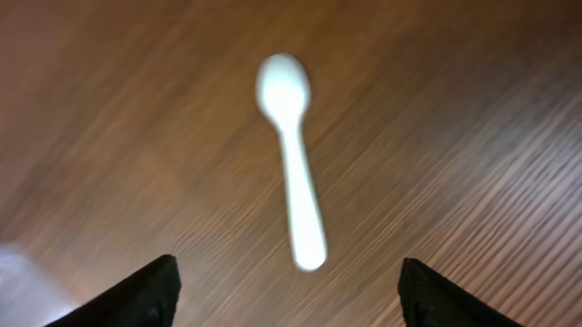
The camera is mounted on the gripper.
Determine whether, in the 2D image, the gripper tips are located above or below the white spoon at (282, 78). In the 2D image, the gripper tips are below the white spoon at (282, 78).
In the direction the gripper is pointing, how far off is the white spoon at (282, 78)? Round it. Still 15 centimetres.
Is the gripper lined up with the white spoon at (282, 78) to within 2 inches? Yes
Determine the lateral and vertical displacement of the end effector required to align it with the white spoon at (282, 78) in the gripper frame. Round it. It's 1 centimetre to the left and 4 centimetres up in the gripper's frame.
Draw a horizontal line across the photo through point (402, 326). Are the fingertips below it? No.
